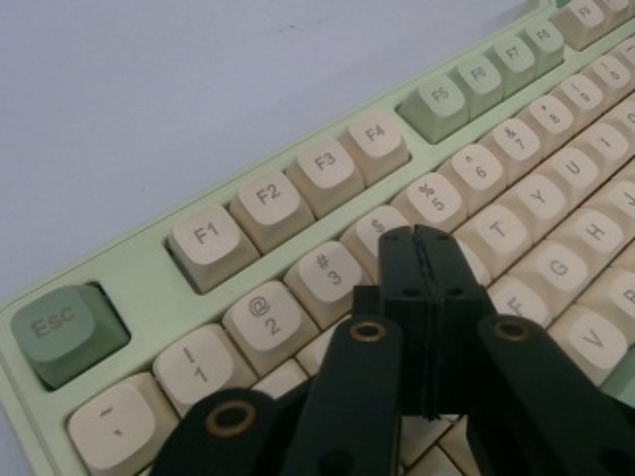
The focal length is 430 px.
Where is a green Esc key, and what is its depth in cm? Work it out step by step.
Position in the image: (68, 330)
Edges: (45, 295), (90, 365)
Size in pixels = √((90 - 45)² + (365 - 295)²) = 83 px
Real size ≈ 1.9 cm
Distance = focal length × real size / size in pixels = 430 × 1.9 / 83 = 9.8 cm
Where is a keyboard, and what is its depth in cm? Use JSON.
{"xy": [582, 145], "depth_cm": 14.5}
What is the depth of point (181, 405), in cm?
9.4
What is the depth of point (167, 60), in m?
0.198
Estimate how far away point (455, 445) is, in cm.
9.5
